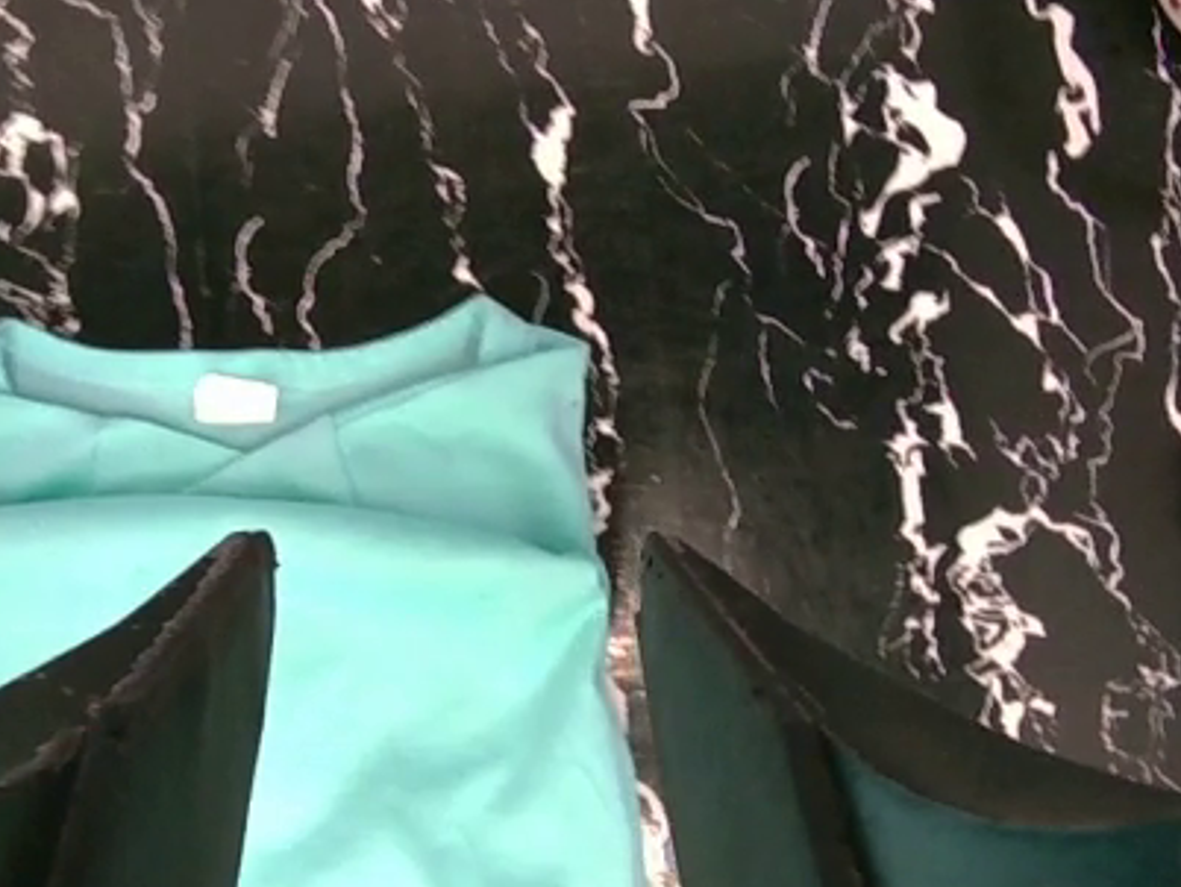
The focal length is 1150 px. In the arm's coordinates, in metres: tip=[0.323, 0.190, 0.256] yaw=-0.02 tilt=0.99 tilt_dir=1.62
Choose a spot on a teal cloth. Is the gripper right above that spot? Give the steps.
Teal cloth: at (442, 885)
Going straight down, the gripper lands at: (528, 555)
Error right in the image ≈ -0.027 m
Error up in the image ≈ -0.100 m
Image right, in the arm's axes = (cos(yaw), sin(yaw)) = (cos(-0.02), sin(-0.02)) = (1.000, -0.020)
Image up, in the arm's axes = (-sin(yaw), cos(yaw)) = (0.020, 1.000)
Move = error right · image right + error up · image up = -0.027 · (1.000, -0.020) + (-0.100) · (0.020, 1.000) = (-0.029, -0.099) m
New position = tip + move = (0.323, 0.190) + (-0.029, -0.099) = (0.294, 0.091) m
Distance to move = √((-0.029)² + (-0.099)²) = 0.103 m
Lined up (within 0.02 m)? 0.103 ≥ 0.02, so no
